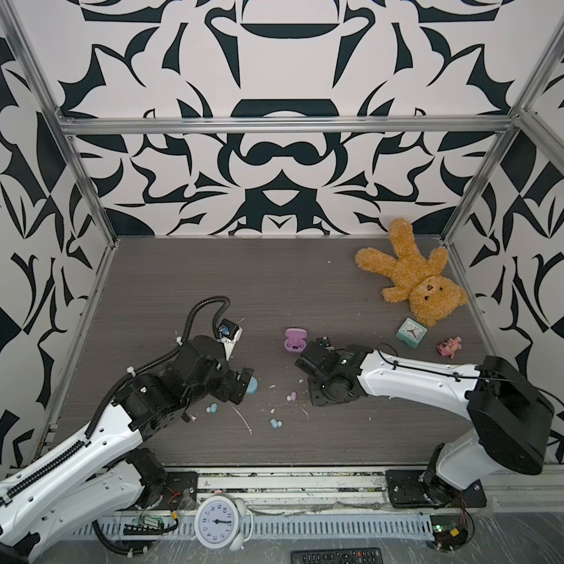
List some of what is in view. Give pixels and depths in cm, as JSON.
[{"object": "small teal alarm clock", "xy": [410, 331], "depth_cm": 99.1}, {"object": "brown teddy bear", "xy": [434, 296], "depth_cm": 98.1}, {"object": "small pink toy figure", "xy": [448, 347], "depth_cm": 94.6}]
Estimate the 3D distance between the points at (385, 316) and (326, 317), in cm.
17.3
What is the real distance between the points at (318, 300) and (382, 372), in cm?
51.7
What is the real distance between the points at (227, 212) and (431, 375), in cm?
86.1
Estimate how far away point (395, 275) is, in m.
1.079
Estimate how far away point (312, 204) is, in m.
1.187
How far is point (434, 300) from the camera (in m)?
0.982
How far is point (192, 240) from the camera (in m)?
1.242
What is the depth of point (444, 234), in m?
1.282
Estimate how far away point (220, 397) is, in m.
0.674
